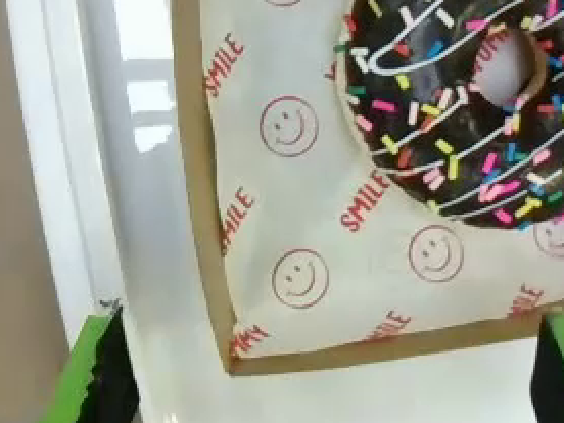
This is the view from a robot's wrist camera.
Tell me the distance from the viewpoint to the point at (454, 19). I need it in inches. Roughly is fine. 7 inches
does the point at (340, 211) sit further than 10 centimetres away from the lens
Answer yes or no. Yes
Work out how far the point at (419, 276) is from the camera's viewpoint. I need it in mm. 226 millimetres
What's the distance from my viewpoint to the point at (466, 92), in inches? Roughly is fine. 7 inches
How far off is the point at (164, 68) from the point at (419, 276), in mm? 100 millimetres
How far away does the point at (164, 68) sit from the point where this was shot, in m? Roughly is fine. 0.21 metres
